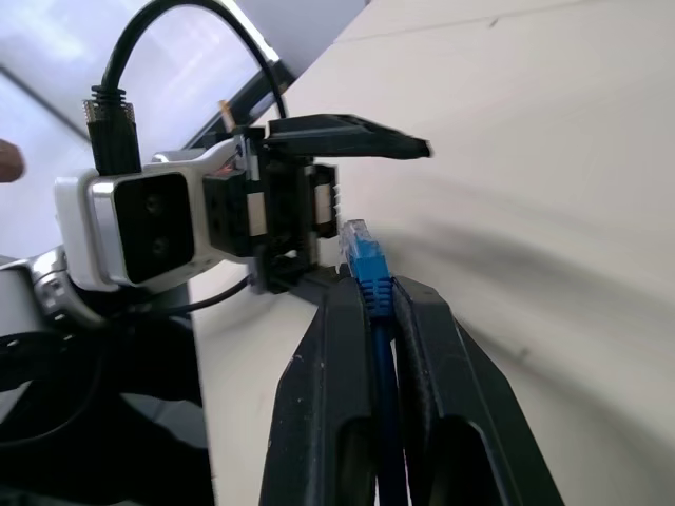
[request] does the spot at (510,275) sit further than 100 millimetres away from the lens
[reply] yes
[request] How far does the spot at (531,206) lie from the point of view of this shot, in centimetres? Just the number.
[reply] 19.7
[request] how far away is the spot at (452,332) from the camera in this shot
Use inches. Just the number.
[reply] 2.8
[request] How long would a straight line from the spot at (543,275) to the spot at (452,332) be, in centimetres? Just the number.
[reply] 12.1
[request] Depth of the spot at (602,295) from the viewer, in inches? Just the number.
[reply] 6.0
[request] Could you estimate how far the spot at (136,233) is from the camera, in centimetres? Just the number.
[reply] 15.4
